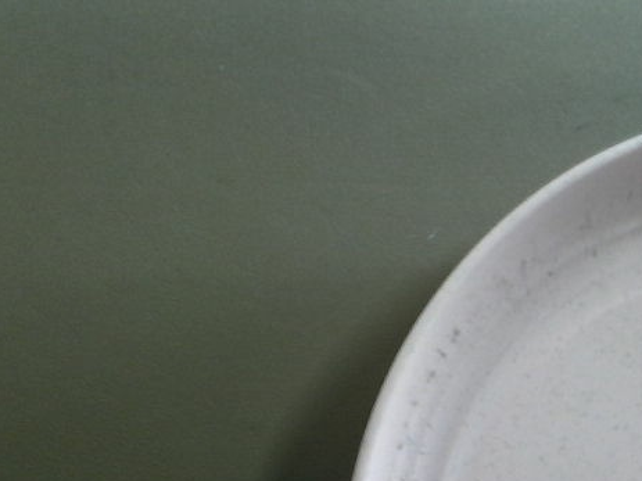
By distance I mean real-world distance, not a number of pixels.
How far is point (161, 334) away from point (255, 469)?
0.04m

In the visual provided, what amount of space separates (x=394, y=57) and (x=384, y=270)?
0.184ft

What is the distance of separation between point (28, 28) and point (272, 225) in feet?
0.25

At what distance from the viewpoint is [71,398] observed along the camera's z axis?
0.507ft

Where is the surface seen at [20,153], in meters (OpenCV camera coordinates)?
(-0.074, -0.021, 0.157)

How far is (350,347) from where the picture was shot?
0.540ft

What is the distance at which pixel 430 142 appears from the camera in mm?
171

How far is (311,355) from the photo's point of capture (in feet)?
0.54

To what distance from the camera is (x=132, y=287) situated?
0.16m

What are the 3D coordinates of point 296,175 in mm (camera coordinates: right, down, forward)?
(-6, -17, 165)

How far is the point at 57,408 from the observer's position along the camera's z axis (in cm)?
15.4

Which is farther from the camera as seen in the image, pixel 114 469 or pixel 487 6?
pixel 487 6

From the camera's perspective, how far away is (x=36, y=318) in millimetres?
155

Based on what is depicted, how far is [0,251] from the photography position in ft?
0.51

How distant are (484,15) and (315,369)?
104 mm

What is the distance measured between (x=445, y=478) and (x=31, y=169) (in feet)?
0.42

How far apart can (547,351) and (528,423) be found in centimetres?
1.9

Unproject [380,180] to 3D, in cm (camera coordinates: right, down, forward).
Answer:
(1.5, -1.5, 16.8)

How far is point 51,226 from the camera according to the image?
15.7 centimetres
